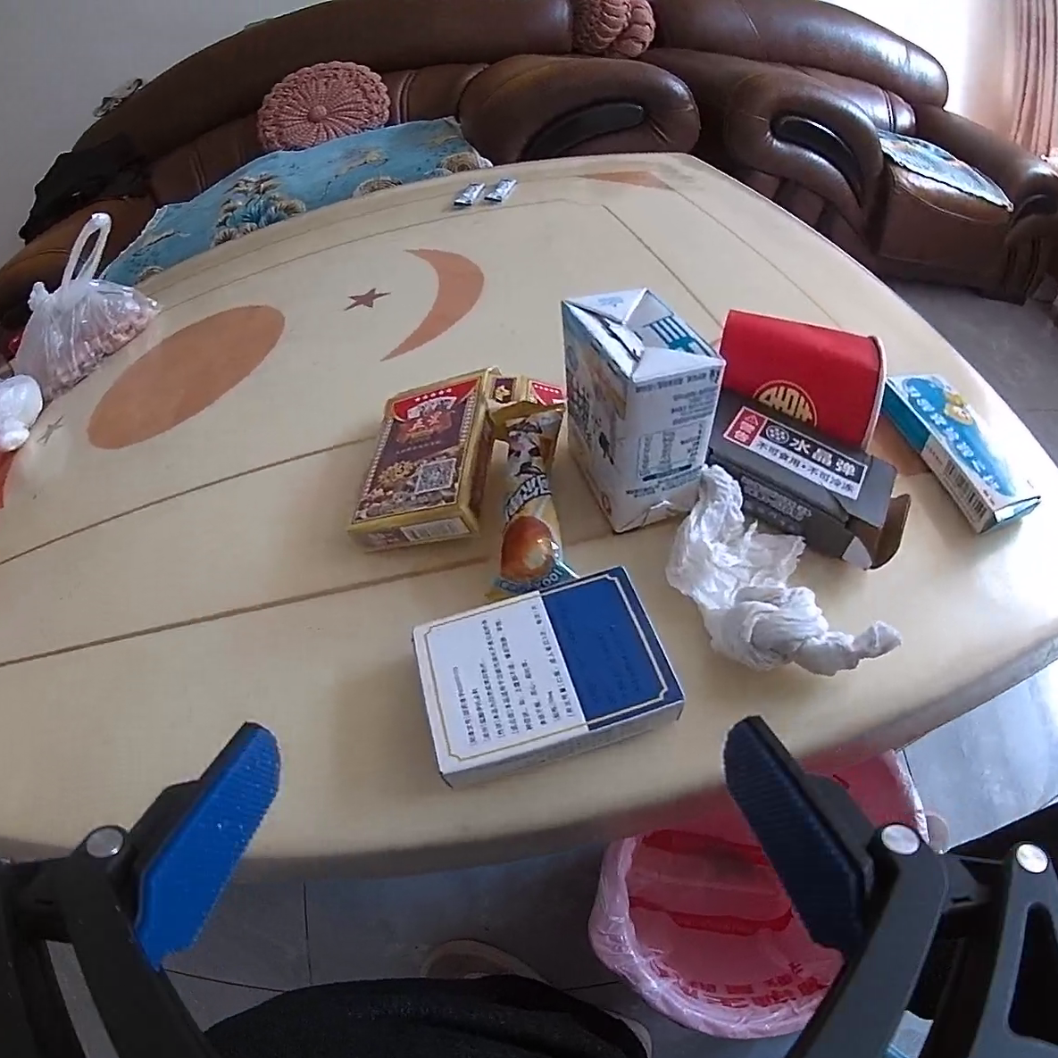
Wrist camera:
Is a finger opening of 6 inches too small for the blue-white box near [551, 675]? Yes or no? Answer: No
Relative to the photo, should the blue-white box near [551, 675] be pushed down or up so it arrives at the milk carton near [640, 372]? Answer: up
